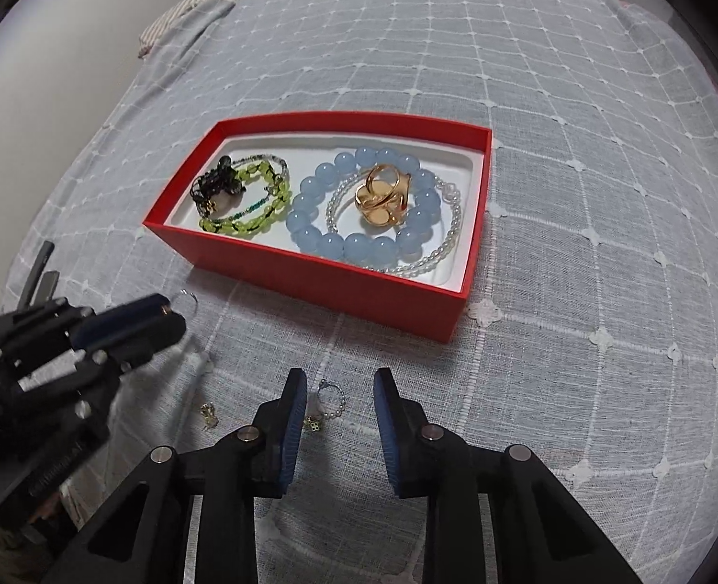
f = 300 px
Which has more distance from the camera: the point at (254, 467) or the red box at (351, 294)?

The red box at (351, 294)

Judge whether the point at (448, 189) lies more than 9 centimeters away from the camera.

Yes

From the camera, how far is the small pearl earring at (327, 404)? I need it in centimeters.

~14 centimeters

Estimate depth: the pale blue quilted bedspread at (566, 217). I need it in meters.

~0.16 meters

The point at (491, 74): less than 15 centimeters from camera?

No

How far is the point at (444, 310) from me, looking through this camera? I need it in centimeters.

~10 centimeters

